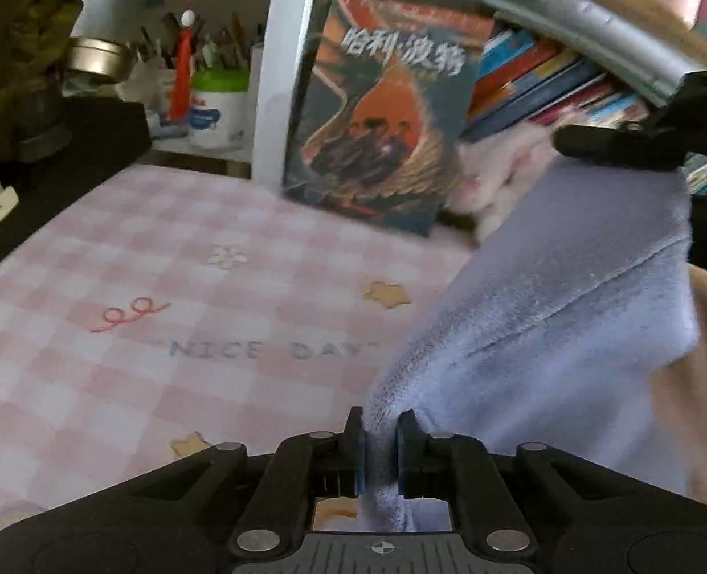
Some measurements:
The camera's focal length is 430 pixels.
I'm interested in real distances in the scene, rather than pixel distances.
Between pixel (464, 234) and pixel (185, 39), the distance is 0.400 meters.
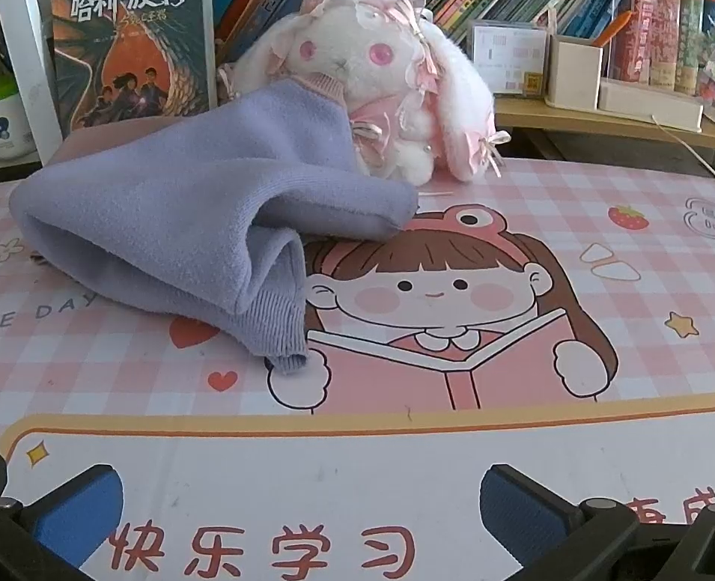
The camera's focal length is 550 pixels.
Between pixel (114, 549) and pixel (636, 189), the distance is 0.509 meters.
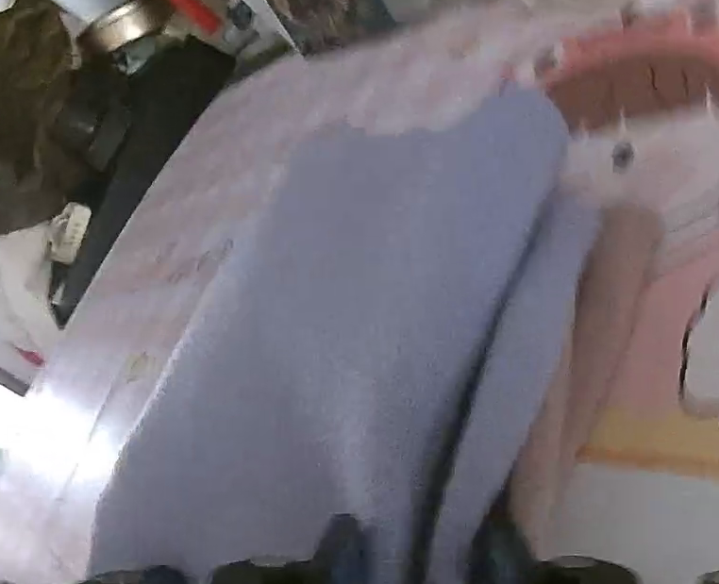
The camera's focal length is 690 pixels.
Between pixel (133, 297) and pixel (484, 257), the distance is 0.446 meters.
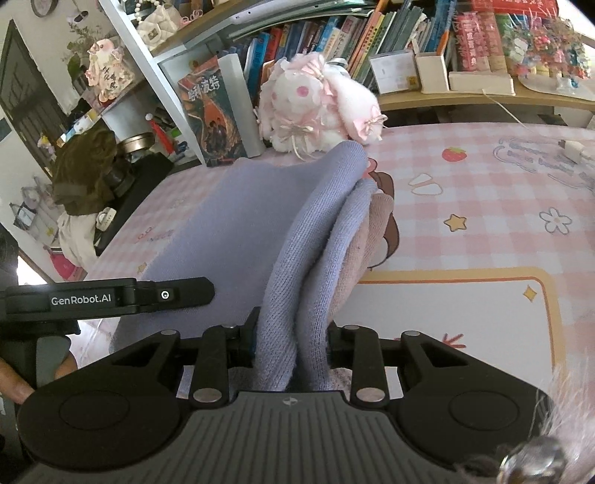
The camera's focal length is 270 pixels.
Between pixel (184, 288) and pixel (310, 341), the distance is 0.096 meters.
